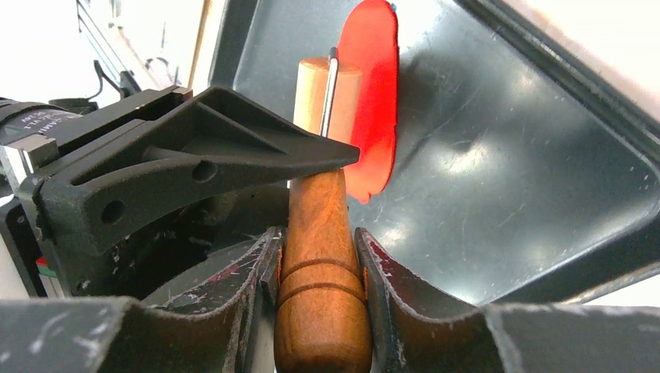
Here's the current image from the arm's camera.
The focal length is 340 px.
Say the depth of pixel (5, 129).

12.3 cm.

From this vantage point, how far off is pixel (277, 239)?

12.5 cm.

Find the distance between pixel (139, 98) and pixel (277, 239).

8.6 cm.

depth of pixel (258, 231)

16.3 cm.

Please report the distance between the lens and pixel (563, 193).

18.6 cm.

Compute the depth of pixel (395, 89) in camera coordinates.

23.5 cm.

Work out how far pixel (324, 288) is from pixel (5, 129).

13.1 cm.

